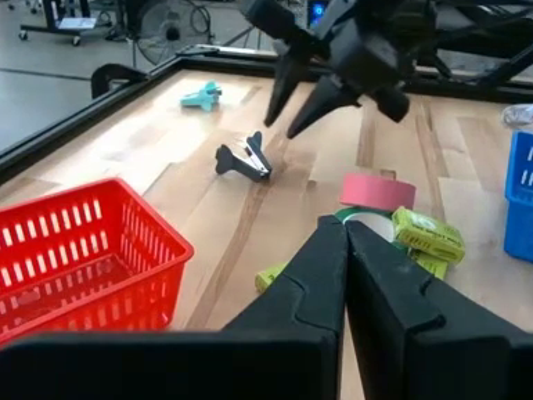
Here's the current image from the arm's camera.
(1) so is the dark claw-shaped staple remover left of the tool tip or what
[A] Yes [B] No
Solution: [A]
